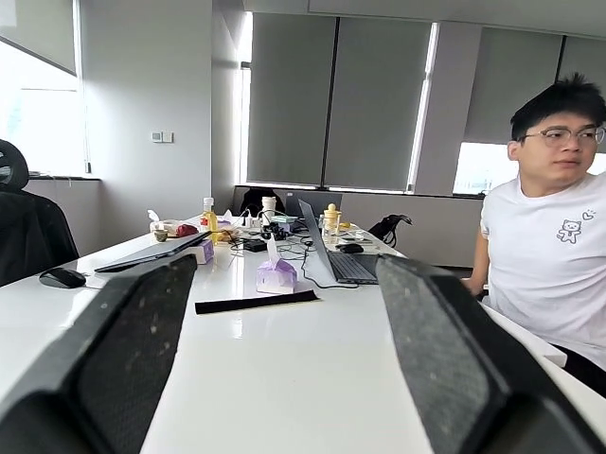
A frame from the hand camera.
Input: From the camera, how far is the surface at (476, 419)?
Output: 54 mm.
Input: What distance separates the surface at (70, 289) from the camera?
Output: 677 mm.
Input: Find the depth of the surface at (152, 295).
Output: 76 mm.
Input: Identify whichever of the surface at (550, 417) and the surface at (525, 192) lies farther from the camera.
Output: The surface at (525, 192).
Input: Depth reading at the surface at (416, 330)?
Output: 76 mm.
